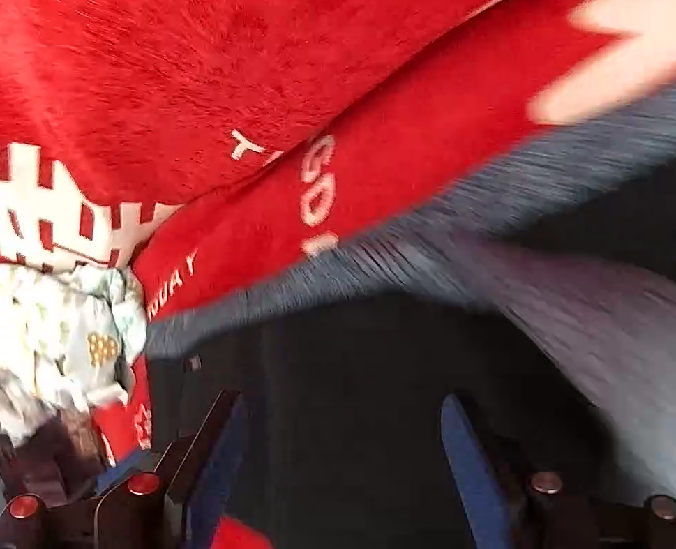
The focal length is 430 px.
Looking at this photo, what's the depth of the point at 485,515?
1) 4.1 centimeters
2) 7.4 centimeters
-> 2) 7.4 centimeters
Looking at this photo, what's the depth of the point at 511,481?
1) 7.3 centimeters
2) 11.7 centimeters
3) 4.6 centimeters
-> 1) 7.3 centimeters
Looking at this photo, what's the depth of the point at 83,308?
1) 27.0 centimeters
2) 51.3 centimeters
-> 2) 51.3 centimeters
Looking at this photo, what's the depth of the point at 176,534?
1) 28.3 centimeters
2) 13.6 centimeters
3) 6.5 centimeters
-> 3) 6.5 centimeters
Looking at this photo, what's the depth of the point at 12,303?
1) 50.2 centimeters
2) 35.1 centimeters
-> 1) 50.2 centimeters
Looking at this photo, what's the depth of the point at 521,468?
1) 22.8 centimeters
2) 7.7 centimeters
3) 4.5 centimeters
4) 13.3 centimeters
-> 2) 7.7 centimeters
